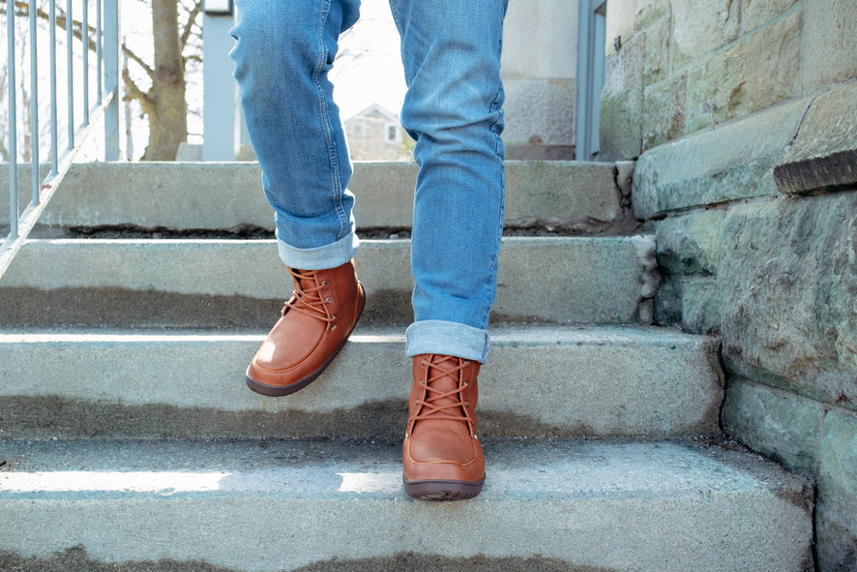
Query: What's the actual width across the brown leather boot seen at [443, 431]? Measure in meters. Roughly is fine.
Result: About 0.10 meters, judging by the image.
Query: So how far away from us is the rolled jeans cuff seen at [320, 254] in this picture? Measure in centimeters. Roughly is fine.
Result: Maybe 168 centimeters.
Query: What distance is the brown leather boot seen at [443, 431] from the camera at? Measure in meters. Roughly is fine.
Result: Approximately 1.47 meters.
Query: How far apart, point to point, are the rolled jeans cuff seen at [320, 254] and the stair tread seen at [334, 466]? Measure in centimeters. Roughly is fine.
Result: About 37 centimeters apart.
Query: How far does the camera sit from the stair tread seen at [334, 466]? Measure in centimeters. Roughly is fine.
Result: Estimated at 155 centimeters.
